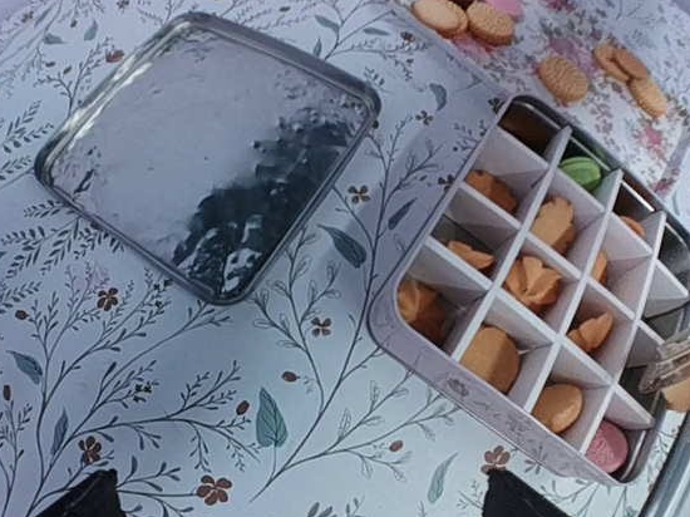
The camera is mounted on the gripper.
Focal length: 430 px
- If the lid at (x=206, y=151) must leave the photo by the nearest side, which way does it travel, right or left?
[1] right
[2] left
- 2
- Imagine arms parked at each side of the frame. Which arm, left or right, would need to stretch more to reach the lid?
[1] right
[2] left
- 1
